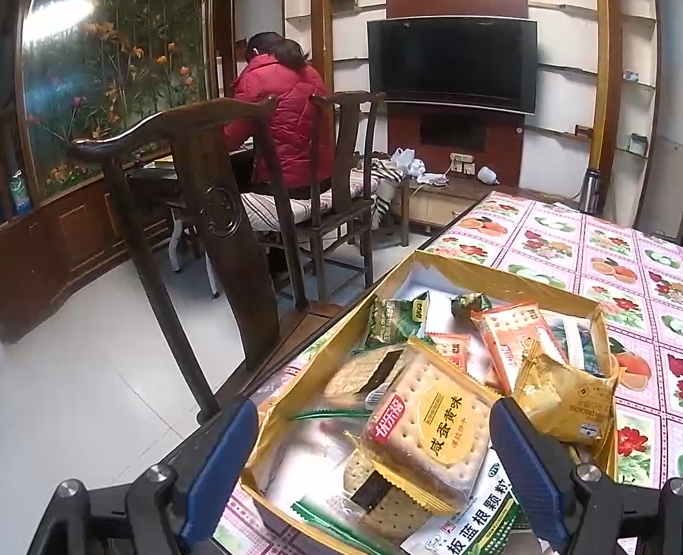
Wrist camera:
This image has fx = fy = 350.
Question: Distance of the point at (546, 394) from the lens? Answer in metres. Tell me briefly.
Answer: 0.18 m.

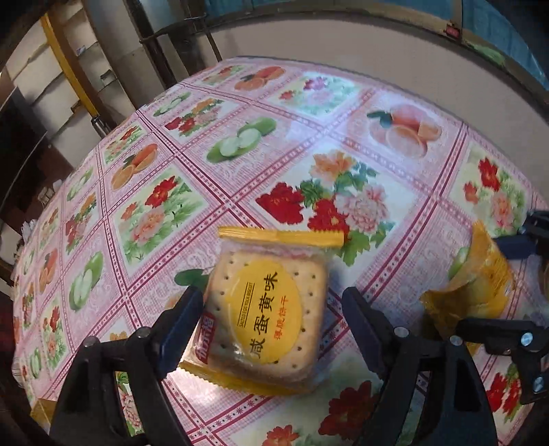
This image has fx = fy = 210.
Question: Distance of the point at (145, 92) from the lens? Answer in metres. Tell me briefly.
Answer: 1.35 m.

